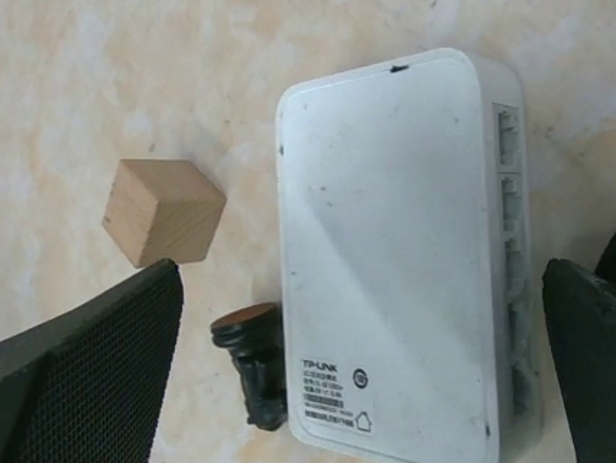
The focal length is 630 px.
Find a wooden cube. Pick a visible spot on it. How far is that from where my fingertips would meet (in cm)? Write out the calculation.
Where the fingertips would meet: pixel (362, 277), depth: about 14.9 cm
Wooden cube: pixel (162, 210), depth: about 21.7 cm
Forward = object depth - fingertip depth = 21.7 - 14.9 = 6.8 cm
Right of the fingertips: about -6.9 cm
Down from the fingertips: about -1.4 cm
Total distance = sqrt(forward^2 + right^2 + down^2) = sqrt(6.8^2 + (-6.9)^2 + (-1.4)^2) = 9.8 cm
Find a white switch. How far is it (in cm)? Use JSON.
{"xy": [392, 253], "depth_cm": 15.7}
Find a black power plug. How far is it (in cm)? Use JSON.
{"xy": [253, 362], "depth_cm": 20.4}
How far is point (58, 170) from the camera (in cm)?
32.9
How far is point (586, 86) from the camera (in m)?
0.147
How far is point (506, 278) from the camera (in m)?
0.146
